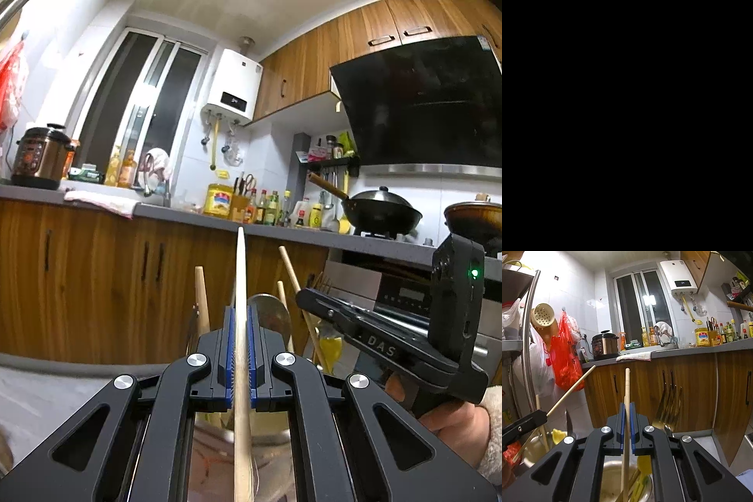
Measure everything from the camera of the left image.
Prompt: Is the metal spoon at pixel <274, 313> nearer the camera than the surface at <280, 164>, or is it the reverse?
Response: the metal spoon at pixel <274, 313>

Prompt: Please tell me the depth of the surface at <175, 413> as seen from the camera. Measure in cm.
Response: 5.2 cm

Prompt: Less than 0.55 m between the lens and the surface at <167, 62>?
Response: no

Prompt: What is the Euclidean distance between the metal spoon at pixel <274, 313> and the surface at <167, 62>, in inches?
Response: 79.4 in

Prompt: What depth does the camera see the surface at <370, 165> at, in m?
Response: 1.119 m

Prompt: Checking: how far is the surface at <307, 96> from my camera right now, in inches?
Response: 42.2 in

